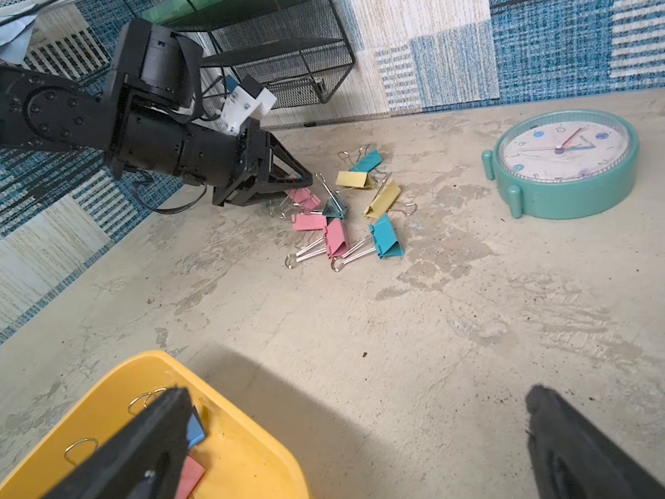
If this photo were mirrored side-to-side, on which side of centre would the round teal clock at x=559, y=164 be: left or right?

left

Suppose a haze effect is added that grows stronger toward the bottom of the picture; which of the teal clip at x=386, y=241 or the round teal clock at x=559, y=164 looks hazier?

the teal clip

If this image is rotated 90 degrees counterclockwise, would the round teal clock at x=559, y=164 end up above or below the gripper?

above

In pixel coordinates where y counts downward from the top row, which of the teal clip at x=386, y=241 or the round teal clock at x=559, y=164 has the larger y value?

the teal clip

